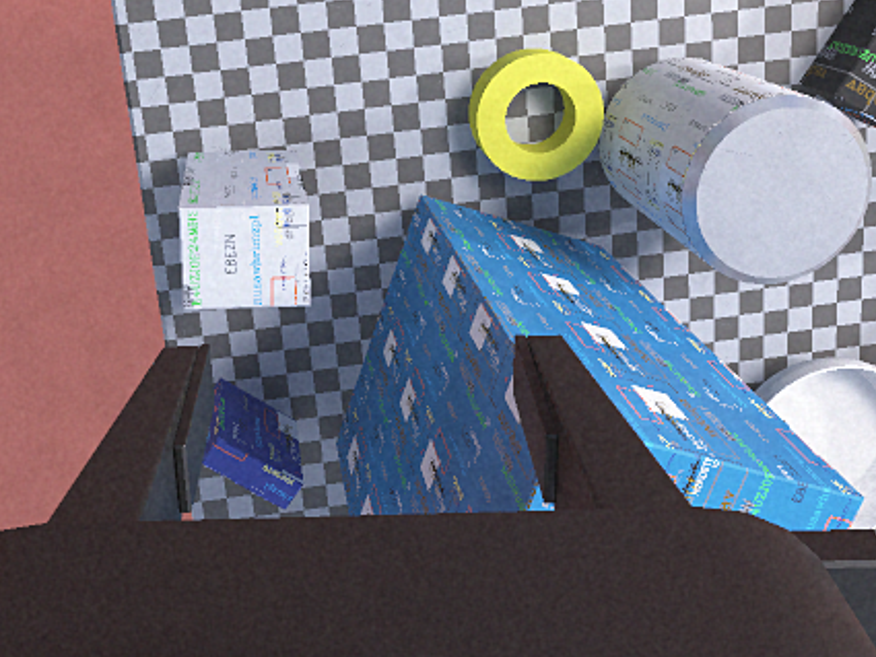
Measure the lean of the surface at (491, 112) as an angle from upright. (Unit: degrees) 89
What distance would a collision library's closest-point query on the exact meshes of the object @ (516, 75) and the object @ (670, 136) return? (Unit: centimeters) 0.4
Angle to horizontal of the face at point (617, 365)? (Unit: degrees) 90
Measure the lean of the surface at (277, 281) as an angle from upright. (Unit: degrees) 90
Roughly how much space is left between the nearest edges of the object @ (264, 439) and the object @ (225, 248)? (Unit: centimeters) 7.0
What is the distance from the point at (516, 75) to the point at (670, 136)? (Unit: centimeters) 7.9
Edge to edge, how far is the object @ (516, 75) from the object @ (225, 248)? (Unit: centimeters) 8.1
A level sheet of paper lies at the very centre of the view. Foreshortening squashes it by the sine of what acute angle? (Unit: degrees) 66
